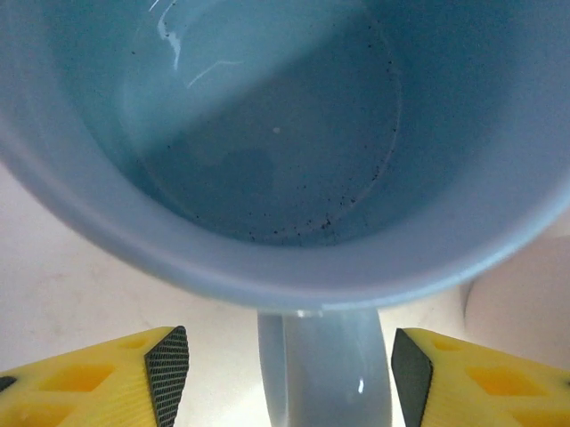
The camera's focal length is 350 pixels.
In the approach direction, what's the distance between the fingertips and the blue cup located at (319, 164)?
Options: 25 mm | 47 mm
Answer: 47 mm
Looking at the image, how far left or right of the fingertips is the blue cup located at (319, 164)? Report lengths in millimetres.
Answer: 10 mm to the right.
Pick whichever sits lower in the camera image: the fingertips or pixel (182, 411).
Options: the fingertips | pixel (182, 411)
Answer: pixel (182, 411)
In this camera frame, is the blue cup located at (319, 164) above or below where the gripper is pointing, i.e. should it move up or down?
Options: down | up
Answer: up
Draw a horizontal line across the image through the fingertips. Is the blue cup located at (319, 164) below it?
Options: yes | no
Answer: no
